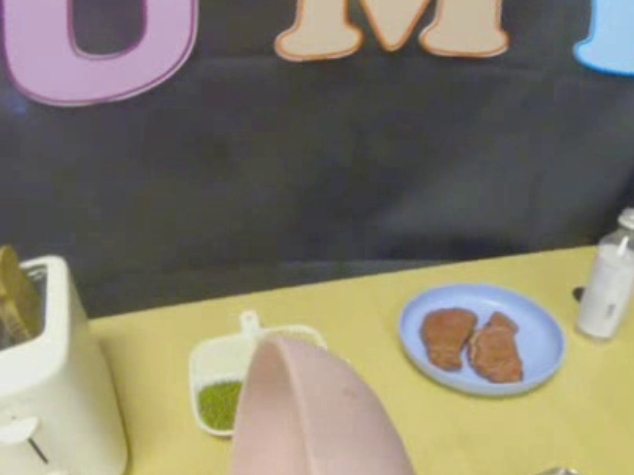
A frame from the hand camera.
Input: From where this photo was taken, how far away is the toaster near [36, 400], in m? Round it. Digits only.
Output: 0.33
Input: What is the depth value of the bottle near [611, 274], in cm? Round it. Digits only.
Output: 58
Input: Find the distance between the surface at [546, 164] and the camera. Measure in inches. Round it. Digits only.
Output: 35
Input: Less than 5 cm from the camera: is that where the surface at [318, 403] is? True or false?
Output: false
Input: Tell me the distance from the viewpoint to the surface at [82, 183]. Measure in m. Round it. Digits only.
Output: 0.70
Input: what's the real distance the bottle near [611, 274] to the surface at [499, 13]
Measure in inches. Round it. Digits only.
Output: 20
